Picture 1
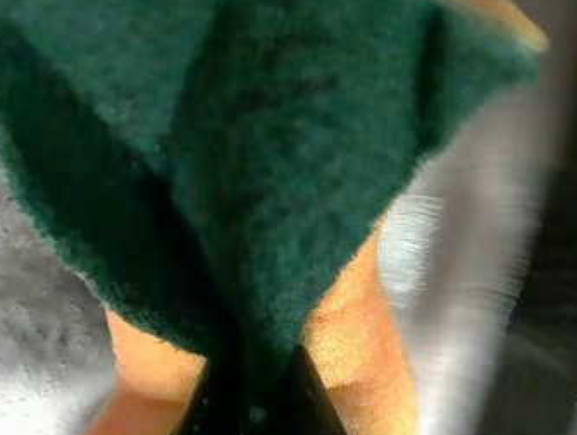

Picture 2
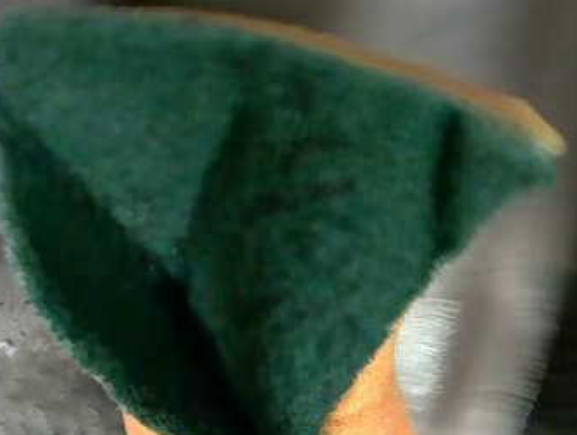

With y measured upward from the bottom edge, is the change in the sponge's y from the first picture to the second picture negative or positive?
Negative

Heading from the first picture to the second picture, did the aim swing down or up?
Up

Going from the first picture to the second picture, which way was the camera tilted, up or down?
Up

